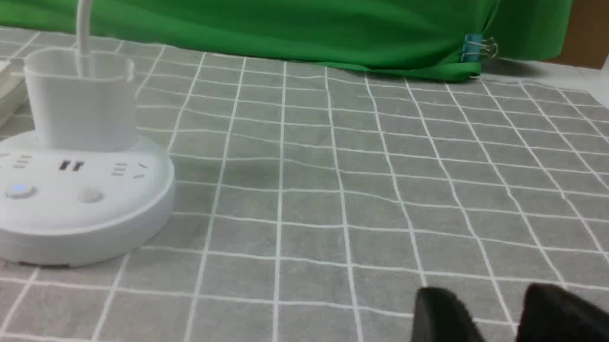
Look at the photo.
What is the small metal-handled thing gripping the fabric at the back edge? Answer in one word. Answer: Clip
How far from the surface at 108,58 is the surface at 530,241, in inches? Answer: 13.1 inches
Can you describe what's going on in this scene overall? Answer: A grey surface patterned with wavy white grid lines fills most of the view, and it is largely empty. On the left is a white device with a round base, buttons and a cup-shaped holder, while green fabric hangs along the back. Dark gripper tips poke in at the lower right.
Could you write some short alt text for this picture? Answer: A round white device with buttons sits on a grey surface with a white grid, in front of a green cloth.
